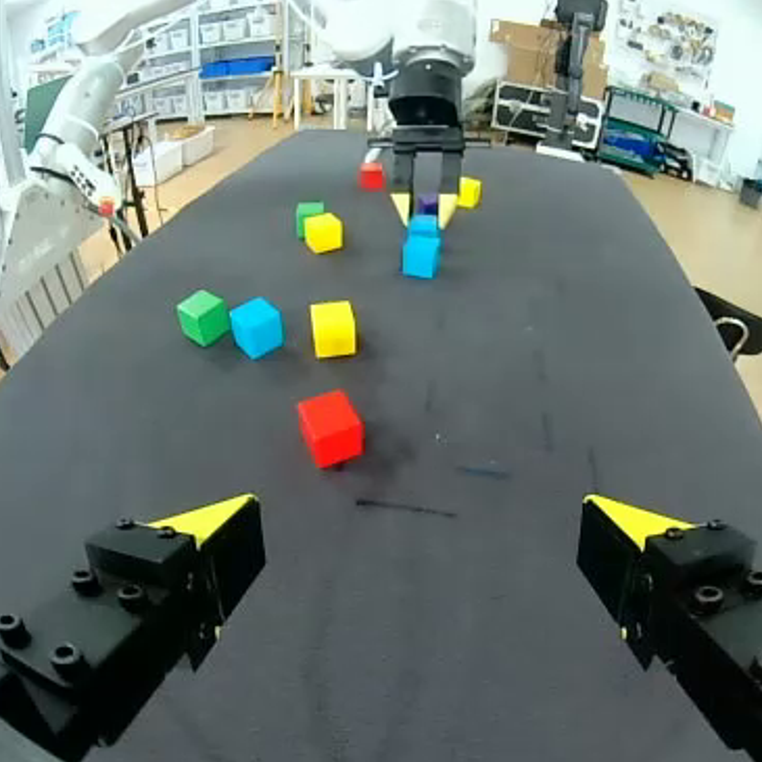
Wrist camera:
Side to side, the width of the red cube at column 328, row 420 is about 0.034 m.
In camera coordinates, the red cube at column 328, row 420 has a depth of 0.247 m.
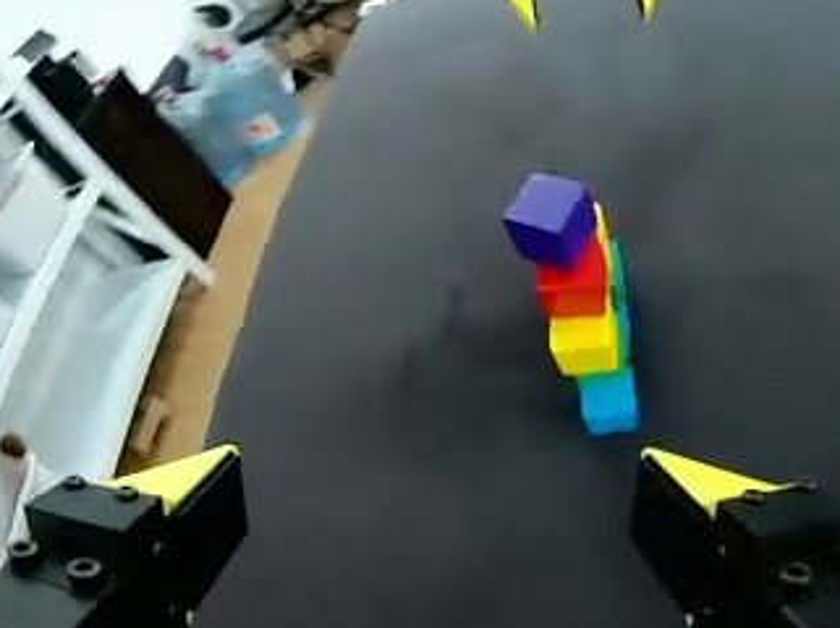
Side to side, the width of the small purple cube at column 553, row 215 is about 0.039 m.
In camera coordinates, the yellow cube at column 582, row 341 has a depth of 0.263 m.
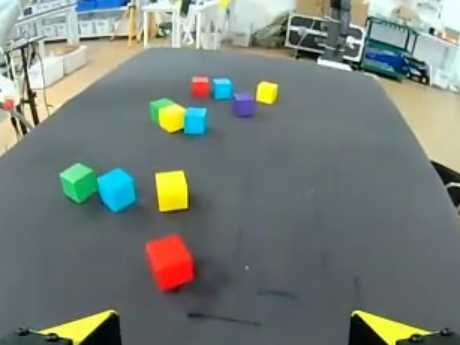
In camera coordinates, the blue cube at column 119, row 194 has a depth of 0.310 m.
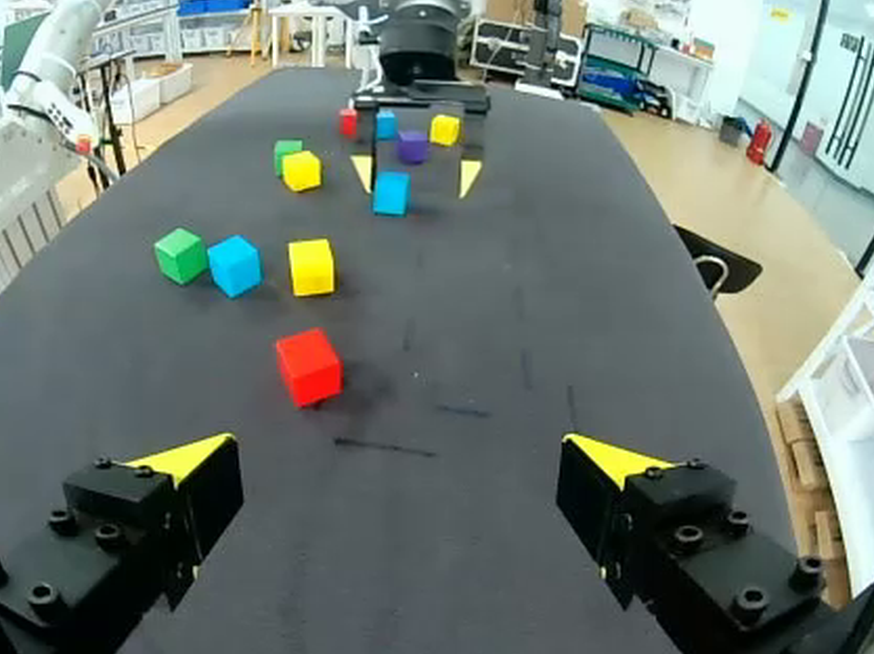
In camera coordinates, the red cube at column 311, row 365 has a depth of 0.244 m.
